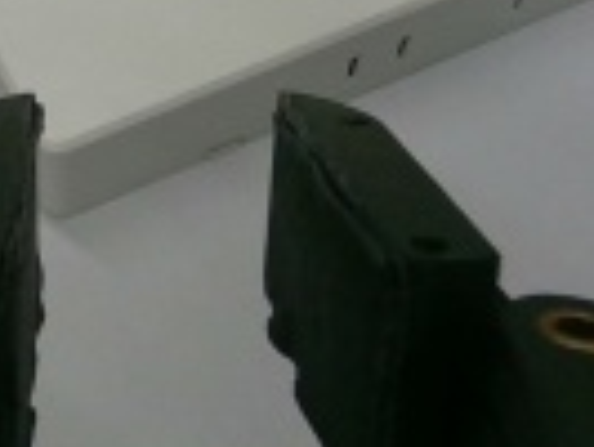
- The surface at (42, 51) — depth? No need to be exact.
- about 0.19 m
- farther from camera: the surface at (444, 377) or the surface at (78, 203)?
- the surface at (78, 203)
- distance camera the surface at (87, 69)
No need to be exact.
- about 0.19 m
